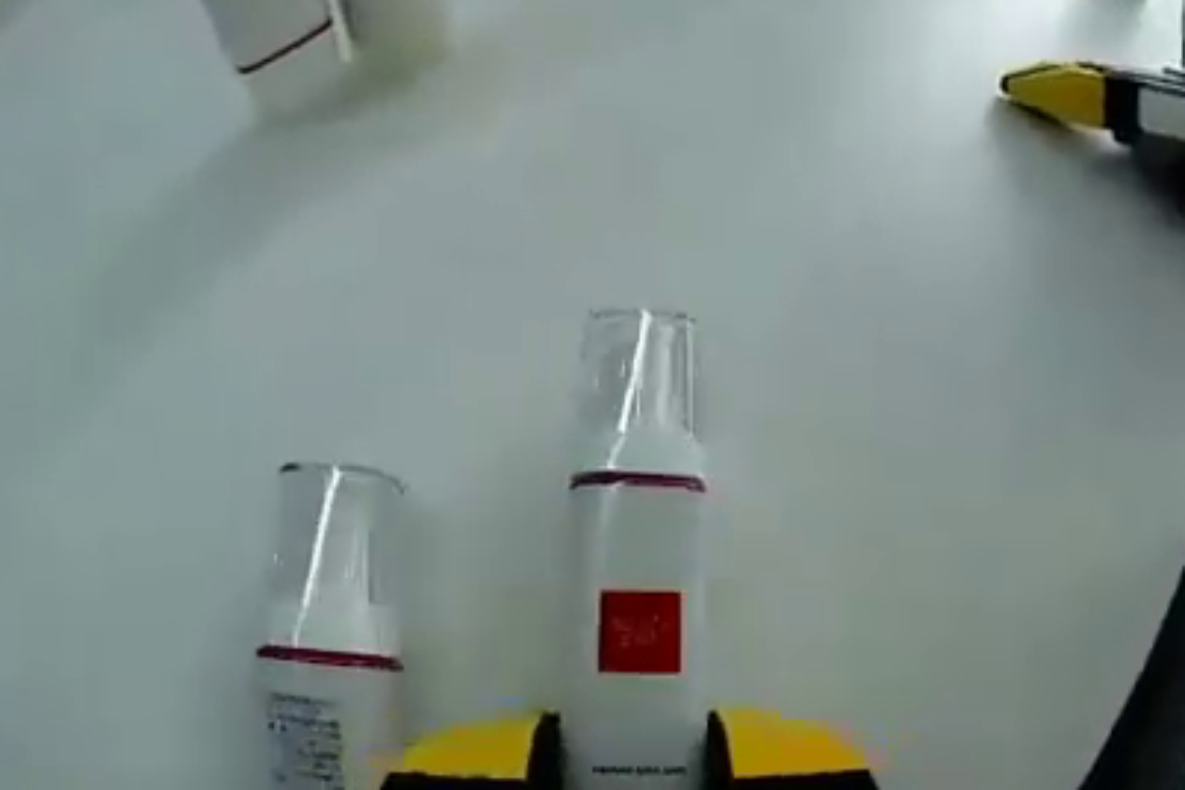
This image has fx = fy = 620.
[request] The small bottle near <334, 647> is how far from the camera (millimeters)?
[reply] Roughly 105 mm from the viewpoint.
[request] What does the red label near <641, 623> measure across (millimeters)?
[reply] 14 mm
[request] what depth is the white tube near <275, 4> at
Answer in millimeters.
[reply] It's roughly 154 mm from the lens.
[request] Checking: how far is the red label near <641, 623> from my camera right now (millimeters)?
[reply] Roughly 105 mm from the viewpoint.
